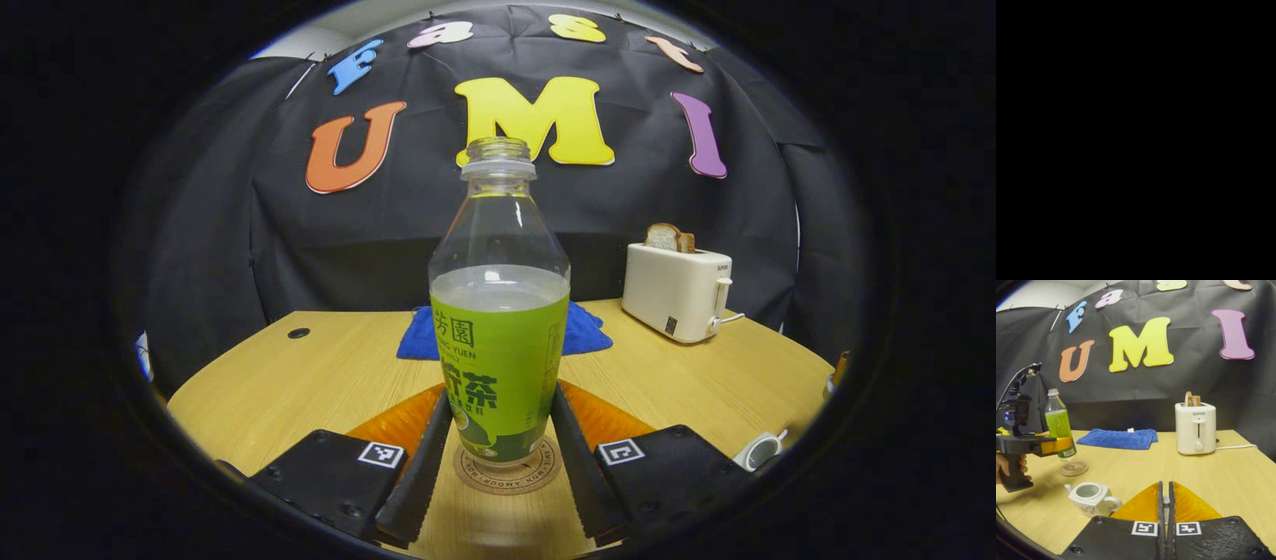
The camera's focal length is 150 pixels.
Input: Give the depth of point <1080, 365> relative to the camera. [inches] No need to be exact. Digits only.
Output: 37
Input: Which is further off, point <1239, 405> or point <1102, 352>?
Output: point <1102, 352>
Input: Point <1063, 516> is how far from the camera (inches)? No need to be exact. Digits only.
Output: 8
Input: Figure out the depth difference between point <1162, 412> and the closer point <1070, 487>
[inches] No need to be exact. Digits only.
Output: 21
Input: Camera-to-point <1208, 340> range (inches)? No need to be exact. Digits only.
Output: 21
